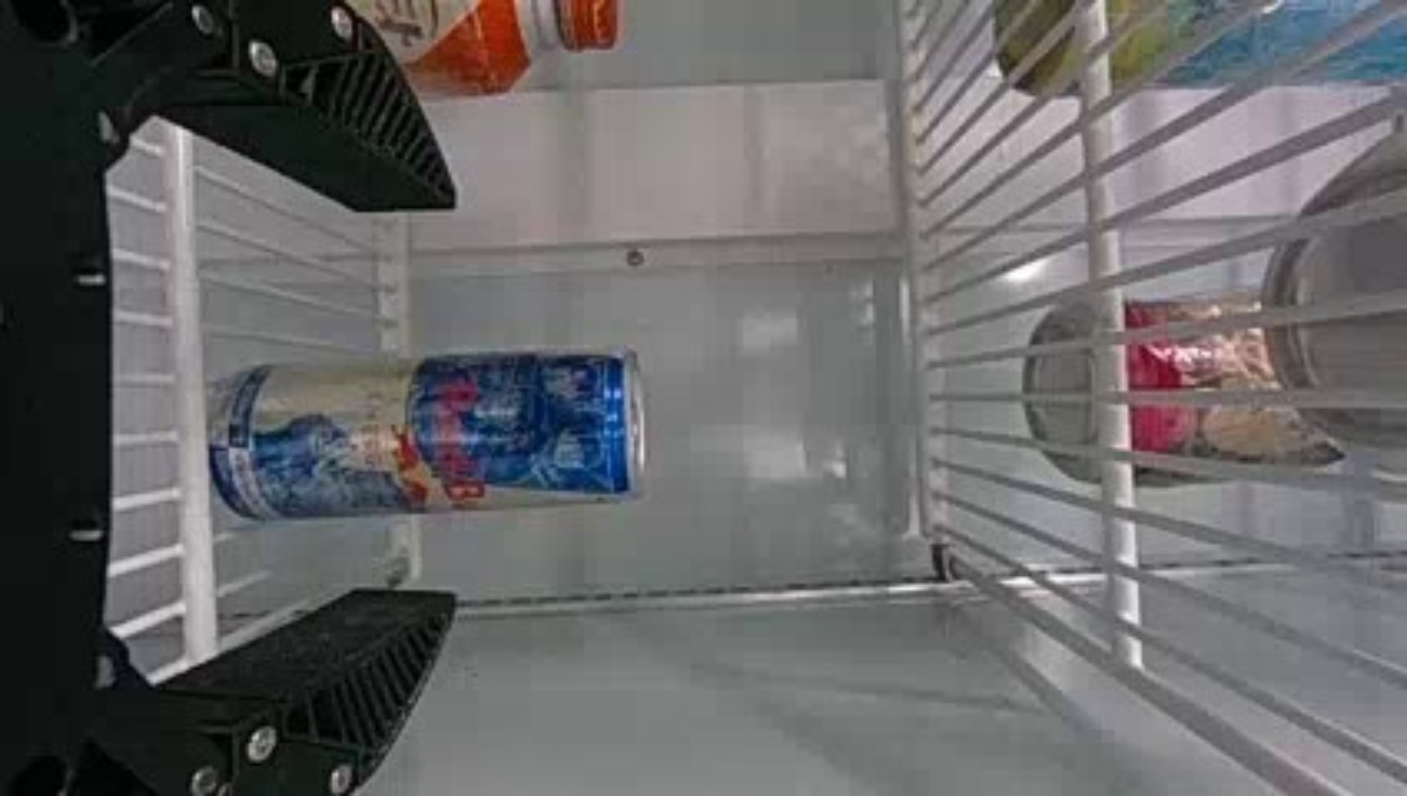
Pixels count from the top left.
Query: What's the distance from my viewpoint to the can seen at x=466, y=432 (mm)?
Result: About 219 mm.
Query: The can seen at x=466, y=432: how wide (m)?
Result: About 0.049 m.
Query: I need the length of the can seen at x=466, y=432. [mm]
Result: About 133 mm.
